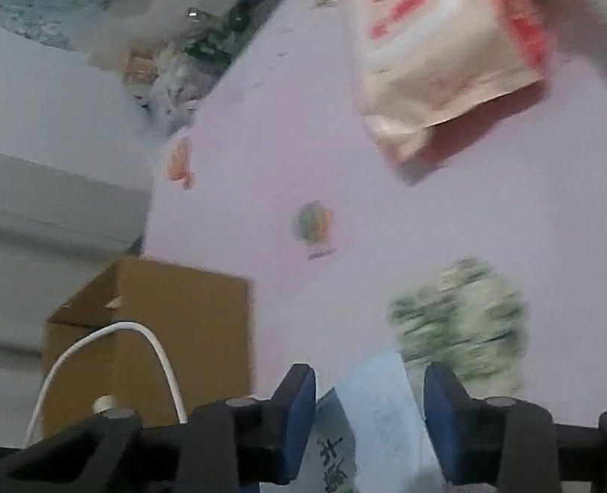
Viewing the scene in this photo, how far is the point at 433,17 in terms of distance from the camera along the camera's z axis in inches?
10.52

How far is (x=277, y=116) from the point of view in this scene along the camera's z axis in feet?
1.54

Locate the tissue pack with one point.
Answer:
[385, 449]

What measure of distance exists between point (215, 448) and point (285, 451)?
0.02m

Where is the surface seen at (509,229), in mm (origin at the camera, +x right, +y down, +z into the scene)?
(100, -9, 258)

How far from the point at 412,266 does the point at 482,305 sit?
57mm

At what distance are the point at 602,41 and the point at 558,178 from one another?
73 millimetres

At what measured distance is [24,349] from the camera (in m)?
1.65

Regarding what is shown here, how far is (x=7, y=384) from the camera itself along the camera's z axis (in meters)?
1.56

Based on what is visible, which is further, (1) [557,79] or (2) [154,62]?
(2) [154,62]

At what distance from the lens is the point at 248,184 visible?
0.48 metres

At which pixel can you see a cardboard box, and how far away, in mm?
(198, 328), 434 mm

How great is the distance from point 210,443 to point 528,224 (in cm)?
21.1

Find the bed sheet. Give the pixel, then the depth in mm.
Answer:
(544, 212), 243 mm

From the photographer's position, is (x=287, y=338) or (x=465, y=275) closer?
(x=465, y=275)

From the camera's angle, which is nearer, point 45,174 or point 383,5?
point 383,5

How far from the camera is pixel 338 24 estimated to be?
42.8 cm

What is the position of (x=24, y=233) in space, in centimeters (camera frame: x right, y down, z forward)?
(-100.1, -5.6, 181.2)

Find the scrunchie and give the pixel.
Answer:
(462,320)

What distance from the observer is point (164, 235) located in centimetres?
61.2

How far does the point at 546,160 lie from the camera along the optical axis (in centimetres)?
24.6
